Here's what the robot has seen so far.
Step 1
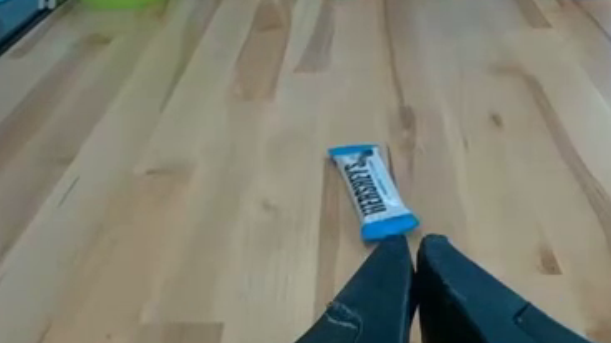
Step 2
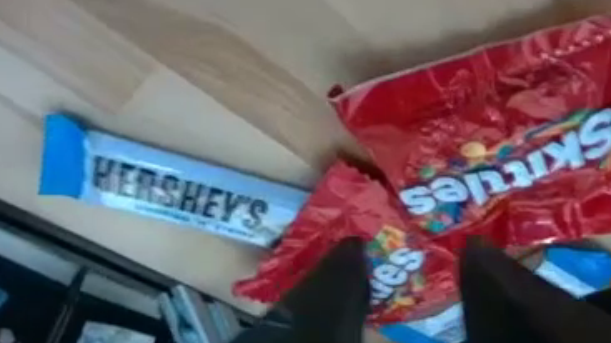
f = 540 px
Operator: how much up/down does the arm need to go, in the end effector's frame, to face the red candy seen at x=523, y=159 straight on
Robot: Go 0.2 inches up.
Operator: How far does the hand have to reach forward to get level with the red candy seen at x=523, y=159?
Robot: About 2.1 inches, forward only.
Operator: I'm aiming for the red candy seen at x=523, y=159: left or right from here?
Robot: It's right for the red candy seen at x=523, y=159.
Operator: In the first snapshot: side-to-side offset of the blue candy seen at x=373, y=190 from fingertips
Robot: 0.3 inches to the left, roughly.
